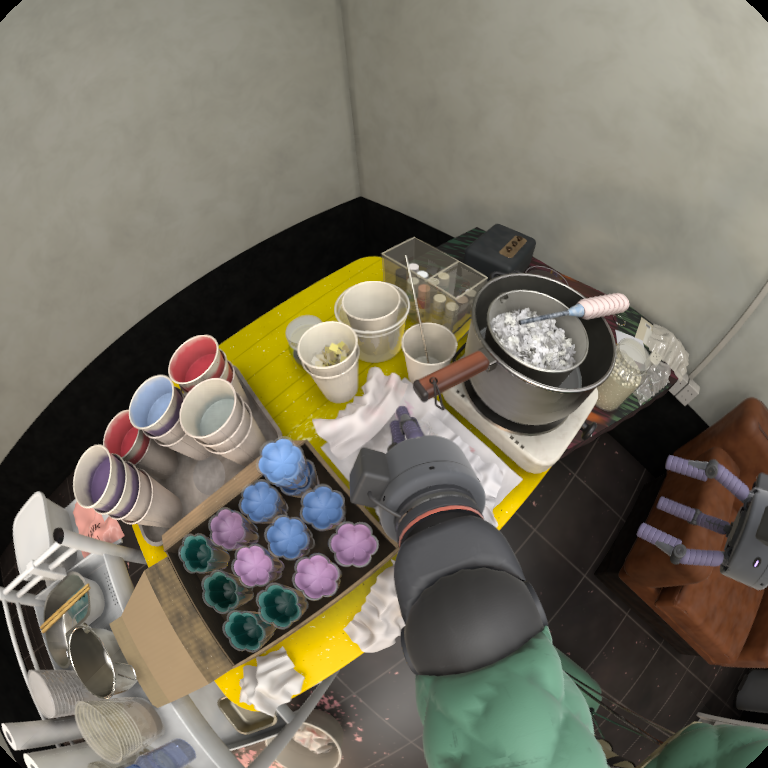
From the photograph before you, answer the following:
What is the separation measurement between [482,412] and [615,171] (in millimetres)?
858

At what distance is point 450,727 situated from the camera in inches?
2.73

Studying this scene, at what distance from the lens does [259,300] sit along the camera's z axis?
5.246 feet

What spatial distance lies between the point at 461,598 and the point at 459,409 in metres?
0.32

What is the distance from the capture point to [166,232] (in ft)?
3.29

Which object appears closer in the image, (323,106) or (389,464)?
(389,464)

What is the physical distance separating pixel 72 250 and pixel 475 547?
150.1cm

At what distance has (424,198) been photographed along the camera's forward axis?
126.2cm

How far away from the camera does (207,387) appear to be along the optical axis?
34.2 cm

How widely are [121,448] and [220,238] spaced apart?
1204 mm

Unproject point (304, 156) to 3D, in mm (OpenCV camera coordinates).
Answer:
(-374, -1071, 1200)

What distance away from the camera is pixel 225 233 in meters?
1.21

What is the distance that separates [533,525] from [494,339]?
1.03 m

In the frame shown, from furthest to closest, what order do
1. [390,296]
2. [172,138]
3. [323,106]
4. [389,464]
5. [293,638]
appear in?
1. [323,106]
2. [172,138]
3. [390,296]
4. [293,638]
5. [389,464]

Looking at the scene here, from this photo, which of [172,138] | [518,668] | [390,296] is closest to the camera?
[518,668]

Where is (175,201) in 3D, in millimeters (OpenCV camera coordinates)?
(-845, -740, 946)

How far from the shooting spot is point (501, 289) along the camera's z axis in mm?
381

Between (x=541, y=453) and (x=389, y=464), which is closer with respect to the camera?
(x=389, y=464)

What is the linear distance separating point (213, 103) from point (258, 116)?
213 mm

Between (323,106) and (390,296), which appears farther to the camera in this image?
(323,106)

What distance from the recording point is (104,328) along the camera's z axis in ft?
3.35

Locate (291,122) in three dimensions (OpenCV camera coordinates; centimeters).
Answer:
(-40.9, -115.5, 103.0)

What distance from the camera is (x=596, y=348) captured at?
0.34 metres
